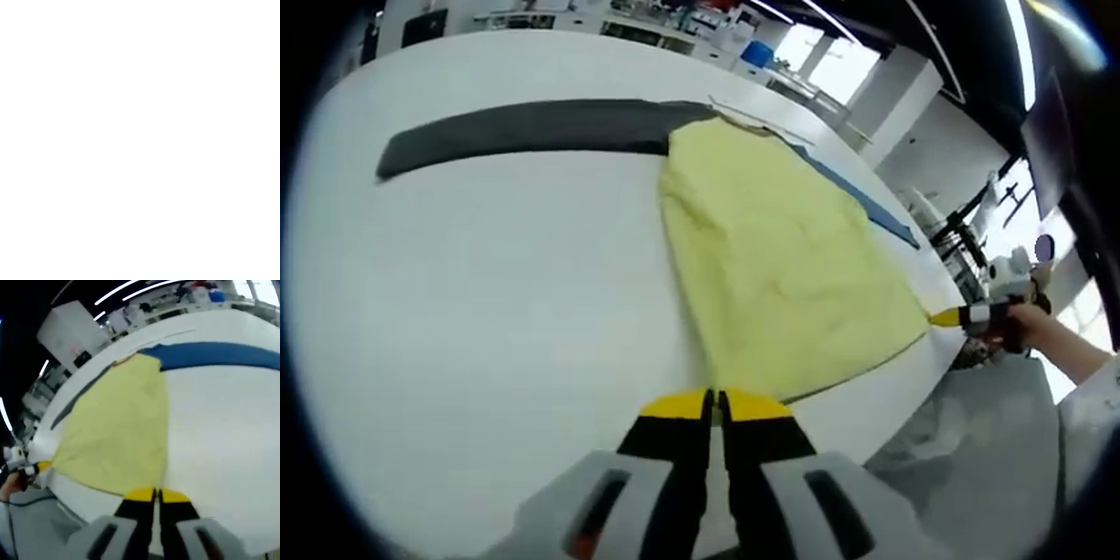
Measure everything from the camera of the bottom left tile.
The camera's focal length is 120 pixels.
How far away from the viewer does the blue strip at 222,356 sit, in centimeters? 18 centimeters
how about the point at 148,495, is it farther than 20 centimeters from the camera no
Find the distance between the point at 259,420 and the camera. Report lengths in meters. 0.09 meters
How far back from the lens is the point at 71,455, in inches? 10 inches
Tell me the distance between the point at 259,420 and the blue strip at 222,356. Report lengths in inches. 6 inches
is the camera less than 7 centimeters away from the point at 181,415 no
